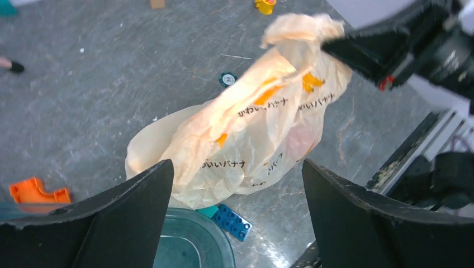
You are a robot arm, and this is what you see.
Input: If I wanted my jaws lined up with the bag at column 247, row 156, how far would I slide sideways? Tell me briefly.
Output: About 0.5 in right, I think.
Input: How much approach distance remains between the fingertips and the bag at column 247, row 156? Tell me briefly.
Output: Close to 4.1 in.
